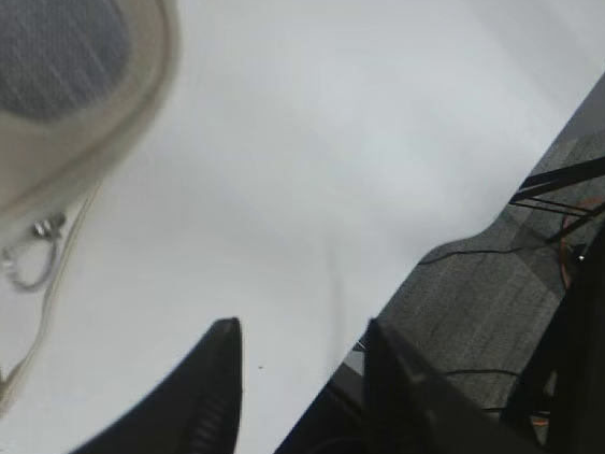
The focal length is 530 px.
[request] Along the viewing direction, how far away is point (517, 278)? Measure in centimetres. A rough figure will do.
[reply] 129 centimeters
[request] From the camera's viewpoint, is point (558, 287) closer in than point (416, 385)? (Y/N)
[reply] N
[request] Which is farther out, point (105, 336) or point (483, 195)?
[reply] point (483, 195)
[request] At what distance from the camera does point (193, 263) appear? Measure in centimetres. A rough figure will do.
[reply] 29 centimeters
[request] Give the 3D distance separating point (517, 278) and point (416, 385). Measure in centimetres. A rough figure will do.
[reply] 130 centimeters
